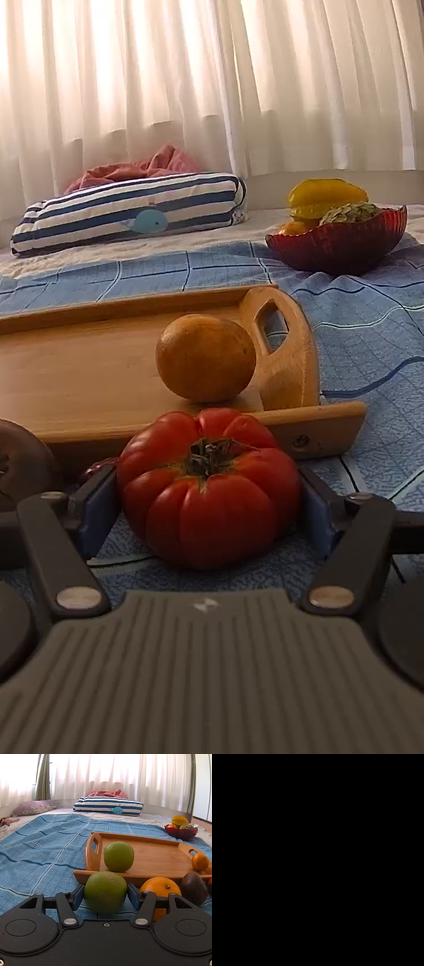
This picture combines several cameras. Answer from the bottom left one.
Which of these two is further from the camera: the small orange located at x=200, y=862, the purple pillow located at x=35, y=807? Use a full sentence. Of the small orange located at x=200, y=862 and the purple pillow located at x=35, y=807, the camera is farther from the purple pillow.
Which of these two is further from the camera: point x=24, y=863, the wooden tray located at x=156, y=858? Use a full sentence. Of point x=24, y=863 and the wooden tray located at x=156, y=858, the camera is farther from the wooden tray located at x=156, y=858.
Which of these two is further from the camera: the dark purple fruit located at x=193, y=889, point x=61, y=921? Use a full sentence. Of the dark purple fruit located at x=193, y=889 and point x=61, y=921, the camera is farther from the dark purple fruit located at x=193, y=889.
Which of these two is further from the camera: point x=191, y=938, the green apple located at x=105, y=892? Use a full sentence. Of point x=191, y=938 and the green apple located at x=105, y=892, the camera is farther from the green apple located at x=105, y=892.
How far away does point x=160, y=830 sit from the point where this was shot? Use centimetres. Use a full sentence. The distance between the lens and point x=160, y=830 is 67.9 centimetres.
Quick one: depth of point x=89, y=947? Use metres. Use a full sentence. Point x=89, y=947 sits 0.043 metres from the camera.
